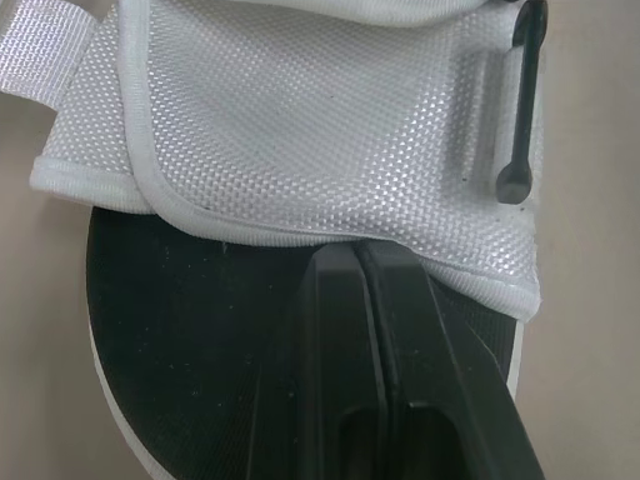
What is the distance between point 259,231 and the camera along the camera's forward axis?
0.094m

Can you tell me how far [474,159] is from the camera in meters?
0.095

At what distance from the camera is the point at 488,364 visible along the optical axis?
62 millimetres

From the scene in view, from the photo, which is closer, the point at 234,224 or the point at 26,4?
the point at 234,224

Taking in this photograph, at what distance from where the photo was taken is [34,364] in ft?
0.384

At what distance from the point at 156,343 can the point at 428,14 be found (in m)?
0.088

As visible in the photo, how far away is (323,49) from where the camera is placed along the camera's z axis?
0.110 meters

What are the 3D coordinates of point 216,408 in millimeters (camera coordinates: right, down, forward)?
(-19, 31, 90)

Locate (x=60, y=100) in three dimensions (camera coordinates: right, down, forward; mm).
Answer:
(-65, -35, 121)

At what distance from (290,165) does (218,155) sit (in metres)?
0.015

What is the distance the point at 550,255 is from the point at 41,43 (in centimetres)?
13.7

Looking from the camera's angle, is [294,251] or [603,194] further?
[603,194]

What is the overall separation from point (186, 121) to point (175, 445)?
6.4cm

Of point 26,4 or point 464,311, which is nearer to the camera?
point 464,311

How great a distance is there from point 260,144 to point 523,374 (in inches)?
2.80

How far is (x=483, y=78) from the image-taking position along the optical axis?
101mm

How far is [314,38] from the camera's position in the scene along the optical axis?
0.365 ft

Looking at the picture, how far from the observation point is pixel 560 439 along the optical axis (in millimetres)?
96

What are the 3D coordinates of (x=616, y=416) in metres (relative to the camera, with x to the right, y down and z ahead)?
(0.058, 0.035, 0.097)

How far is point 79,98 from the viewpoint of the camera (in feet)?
0.371

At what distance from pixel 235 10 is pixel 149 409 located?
0.300ft
